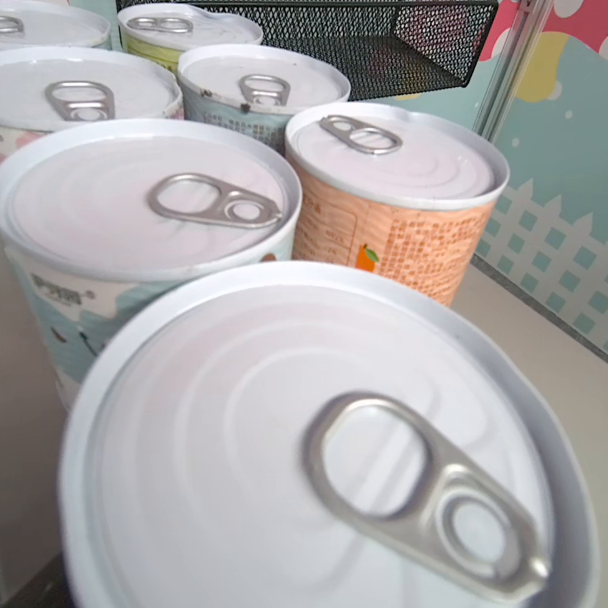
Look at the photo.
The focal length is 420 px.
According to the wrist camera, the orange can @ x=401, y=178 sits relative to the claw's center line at 6 centimetres up.
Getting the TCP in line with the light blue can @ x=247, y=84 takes 2 centimetres to the left and 9 centimetres up.
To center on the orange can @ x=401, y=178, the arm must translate right.
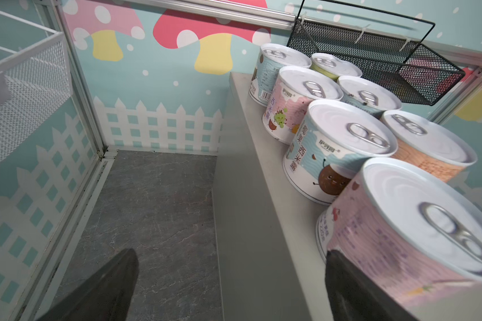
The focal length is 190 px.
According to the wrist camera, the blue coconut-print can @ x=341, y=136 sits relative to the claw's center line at 3 centimetres up.
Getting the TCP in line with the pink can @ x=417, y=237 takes 9 centimetres to the right and 1 centimetre up.
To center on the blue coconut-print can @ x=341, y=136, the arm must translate right.
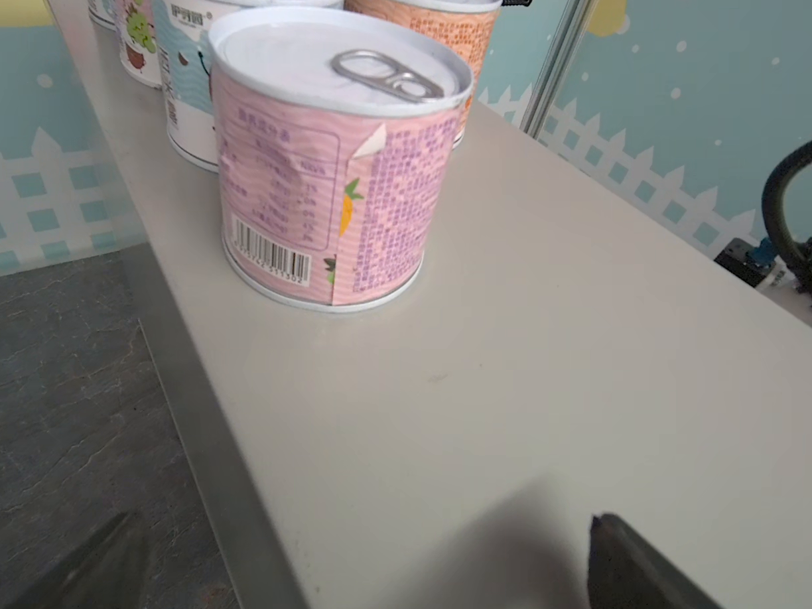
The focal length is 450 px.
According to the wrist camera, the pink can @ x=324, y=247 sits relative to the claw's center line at 4 centimetres up.
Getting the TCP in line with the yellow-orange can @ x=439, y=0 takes 3 centimetres to the right and 10 centimetres up.
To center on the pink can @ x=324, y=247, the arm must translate left.
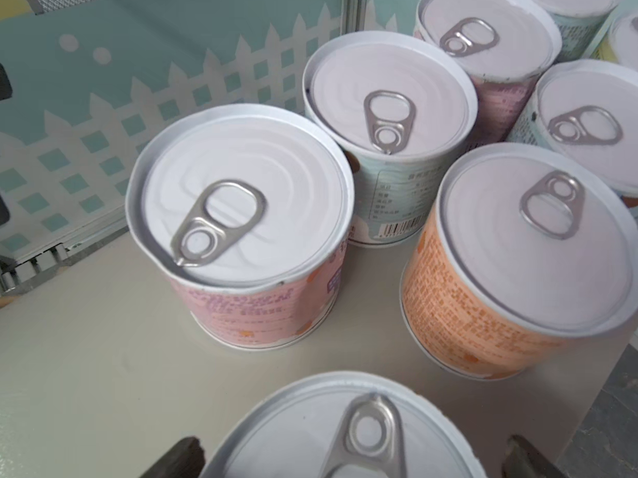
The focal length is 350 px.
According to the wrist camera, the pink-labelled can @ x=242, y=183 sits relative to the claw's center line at 6 centimetres up.
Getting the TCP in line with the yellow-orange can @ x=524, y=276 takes 6 centimetres to the right and 3 centimetres up.
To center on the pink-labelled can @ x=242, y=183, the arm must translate left.
